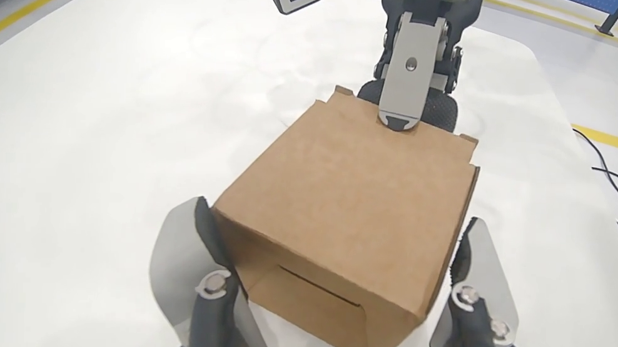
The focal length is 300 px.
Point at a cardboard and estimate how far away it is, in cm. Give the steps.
Location: (342, 225)
Edge pixels: (250, 166), (447, 264)
Apparent size = sqrt((447 - 250)^2 + (264 - 166)^2) = 220 px
True size ≈ 8.1 cm
Distance = focal length * true size / apparent size = 300 * 8.1 / 220 = 11.0 cm
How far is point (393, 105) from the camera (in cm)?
14.4
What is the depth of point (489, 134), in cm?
29.6
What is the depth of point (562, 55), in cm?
200.5
